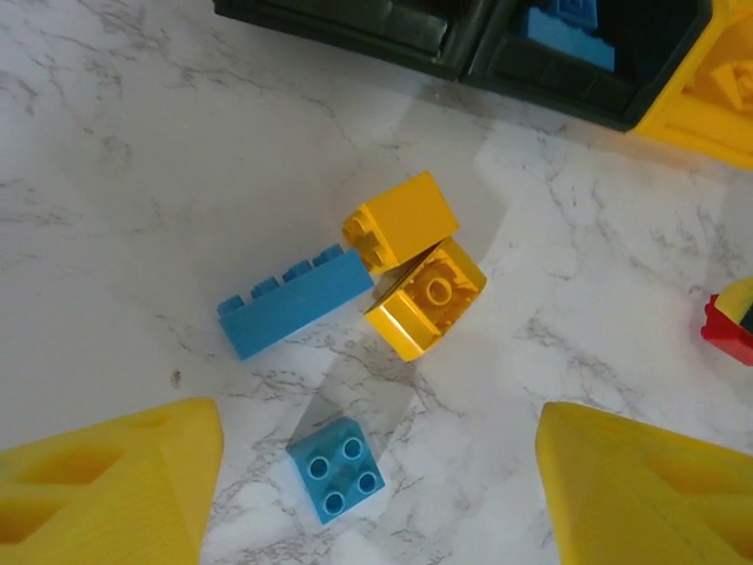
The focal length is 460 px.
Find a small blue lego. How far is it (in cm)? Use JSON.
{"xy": [547, 30], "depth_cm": 25.4}
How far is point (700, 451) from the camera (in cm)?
7.0
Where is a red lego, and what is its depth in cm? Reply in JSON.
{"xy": [720, 330], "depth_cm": 29.5}
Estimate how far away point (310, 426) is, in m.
0.21
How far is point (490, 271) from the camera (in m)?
0.26
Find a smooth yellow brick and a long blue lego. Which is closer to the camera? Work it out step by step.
Smooth yellow brick: pixel (408, 218), depth ≈ 20.9 cm
Long blue lego: pixel (312, 291), depth ≈ 18.8 cm
Compare the depths: 18.8 < 20.9
Closer: long blue lego
